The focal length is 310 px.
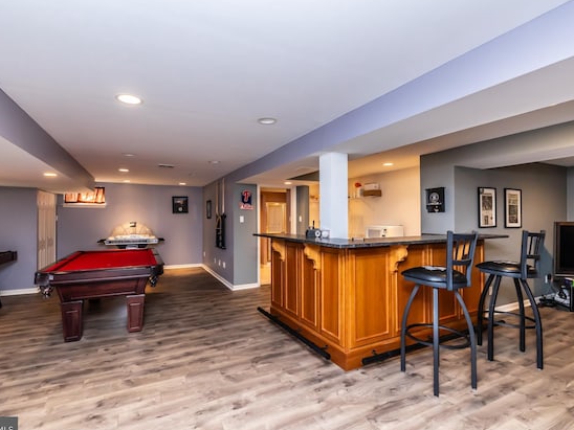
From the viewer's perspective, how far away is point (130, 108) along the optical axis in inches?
97.8

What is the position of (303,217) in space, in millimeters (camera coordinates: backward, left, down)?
(-6223, -320, 45)

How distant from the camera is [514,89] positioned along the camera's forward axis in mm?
1665

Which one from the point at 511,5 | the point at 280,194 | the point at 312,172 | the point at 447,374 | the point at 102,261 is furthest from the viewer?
the point at 280,194

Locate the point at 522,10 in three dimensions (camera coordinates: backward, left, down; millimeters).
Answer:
(-1380, -1022, -888)

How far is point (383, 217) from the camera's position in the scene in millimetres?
5922

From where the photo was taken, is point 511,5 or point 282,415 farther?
point 282,415

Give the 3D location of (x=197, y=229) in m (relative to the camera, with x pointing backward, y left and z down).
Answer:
(-7.95, 2.31, 0.38)

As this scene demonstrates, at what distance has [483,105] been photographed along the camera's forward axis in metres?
1.88

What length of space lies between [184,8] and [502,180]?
4460 millimetres

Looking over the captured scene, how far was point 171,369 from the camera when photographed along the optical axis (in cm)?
258

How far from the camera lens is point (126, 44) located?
1591 millimetres

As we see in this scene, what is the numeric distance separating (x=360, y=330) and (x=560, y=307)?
358cm

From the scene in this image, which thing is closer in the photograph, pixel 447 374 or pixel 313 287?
pixel 447 374

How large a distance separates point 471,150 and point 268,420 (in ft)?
11.5

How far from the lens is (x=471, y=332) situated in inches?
86.3

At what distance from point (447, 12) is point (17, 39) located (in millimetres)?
2058

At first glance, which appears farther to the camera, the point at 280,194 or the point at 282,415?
the point at 280,194

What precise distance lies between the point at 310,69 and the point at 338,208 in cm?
160

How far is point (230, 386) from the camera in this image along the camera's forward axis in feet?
7.64

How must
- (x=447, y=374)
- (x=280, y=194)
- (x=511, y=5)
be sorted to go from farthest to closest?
(x=280, y=194)
(x=447, y=374)
(x=511, y=5)

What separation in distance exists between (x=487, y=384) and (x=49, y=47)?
11.7 ft

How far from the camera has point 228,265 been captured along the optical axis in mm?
5823
